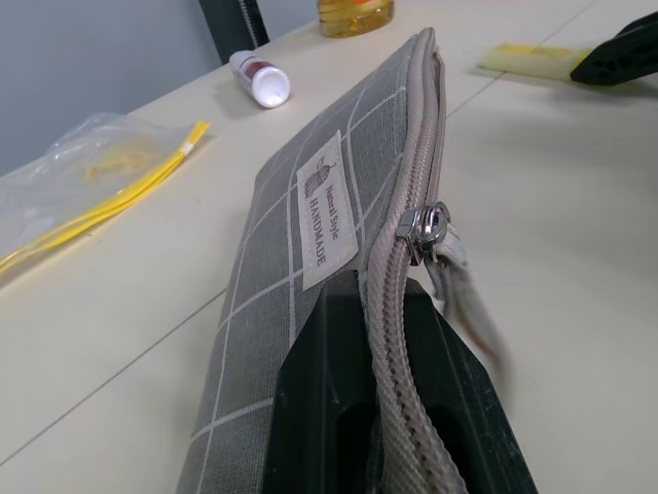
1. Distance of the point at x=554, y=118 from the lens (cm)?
27.3 cm.
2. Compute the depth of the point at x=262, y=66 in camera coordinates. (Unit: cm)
39.5 cm.
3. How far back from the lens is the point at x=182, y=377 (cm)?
18.9 cm.
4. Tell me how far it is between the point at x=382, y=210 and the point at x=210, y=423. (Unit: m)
0.086 m.
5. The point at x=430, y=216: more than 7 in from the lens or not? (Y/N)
N.
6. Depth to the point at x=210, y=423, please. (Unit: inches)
5.0 in.
